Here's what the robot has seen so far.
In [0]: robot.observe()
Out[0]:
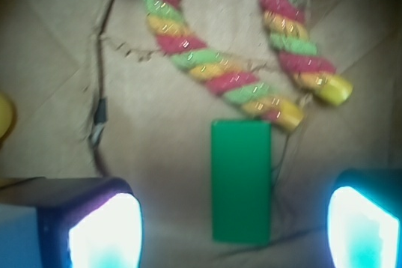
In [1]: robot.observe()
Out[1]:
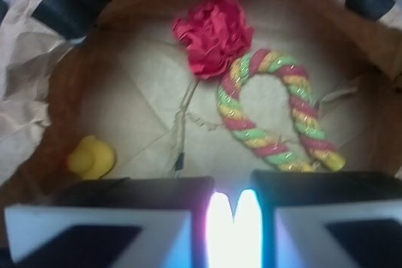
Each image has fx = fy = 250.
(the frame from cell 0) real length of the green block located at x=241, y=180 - 6.1cm
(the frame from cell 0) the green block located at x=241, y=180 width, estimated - 2.9cm
